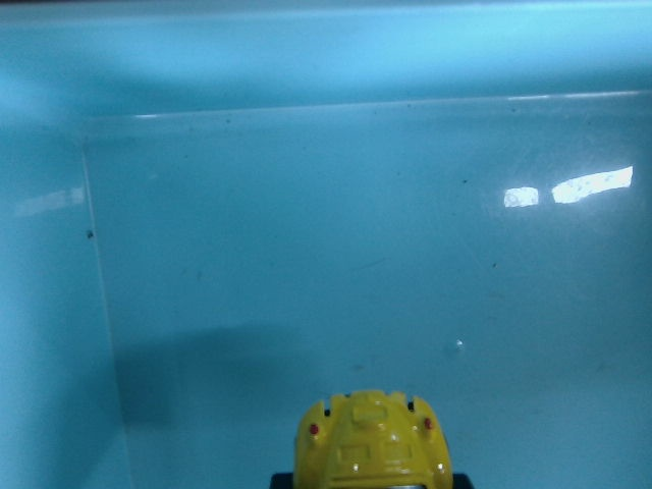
Estimate, in the real 3D scene, the distance from the spot at pixel 247,355 to the spot at pixel 176,111. I need it in mm. No need to be exact. Use a full sentence. Answer: Taking depth into account, the spot at pixel 247,355 and the spot at pixel 176,111 are 105 mm apart.
Camera distance of the spot at pixel 584,431? I need it in mm. No need to be exact. Use a full sentence. Answer: The camera sees the spot at pixel 584,431 at a depth of 223 mm.
What's the camera depth reading for the spot at pixel 247,355? I need it in mm. No need to be exact. Use a full sentence. Answer: The z-distance from the camera to the spot at pixel 247,355 is 204 mm.
Between the spot at pixel 487,301 and the spot at pixel 179,100, which is nearer the lens? Use a full sentence. Answer: Of the spot at pixel 179,100 and the spot at pixel 487,301, the one in front from the camera's view is the spot at pixel 179,100.
100 mm: is the spot at pixel 176,111 farther than that from the camera? Yes or no? Answer: yes
